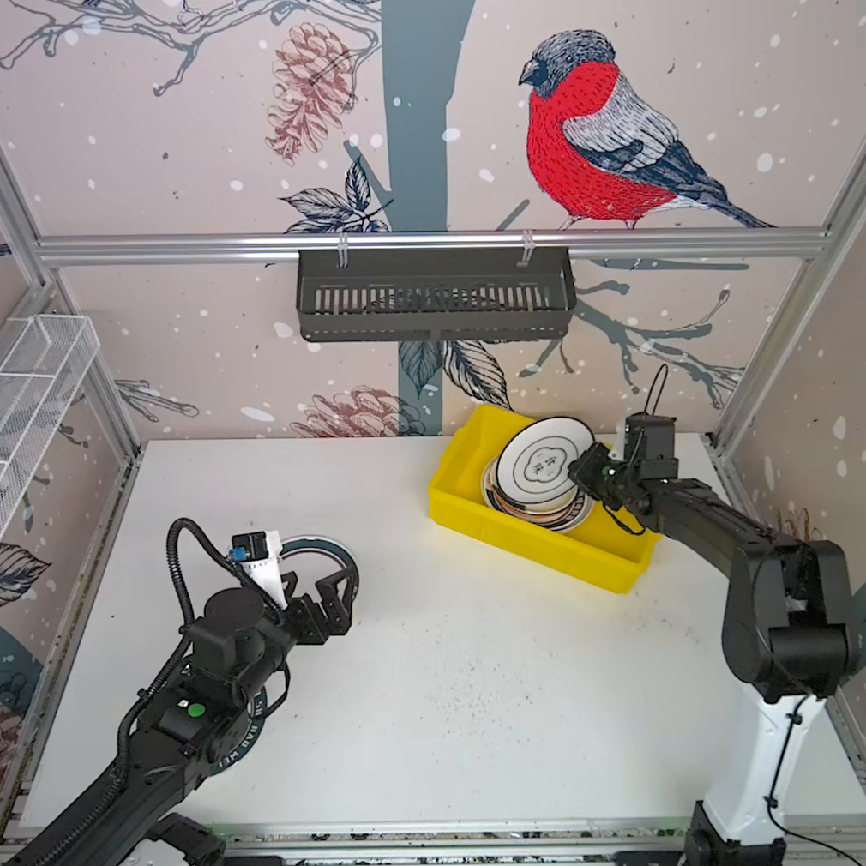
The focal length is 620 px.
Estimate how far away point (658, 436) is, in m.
0.818
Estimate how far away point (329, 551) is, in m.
1.067
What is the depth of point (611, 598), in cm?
101.6
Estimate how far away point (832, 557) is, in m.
0.563
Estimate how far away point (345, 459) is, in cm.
127.3
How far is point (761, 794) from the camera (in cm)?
61.4
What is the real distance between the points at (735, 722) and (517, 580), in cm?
45.5
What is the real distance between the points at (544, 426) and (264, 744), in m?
0.695
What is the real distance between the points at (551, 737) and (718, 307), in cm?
77.6
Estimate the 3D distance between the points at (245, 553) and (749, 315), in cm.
95.5
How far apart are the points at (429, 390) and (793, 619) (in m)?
0.789
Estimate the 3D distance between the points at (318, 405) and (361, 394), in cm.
9.0
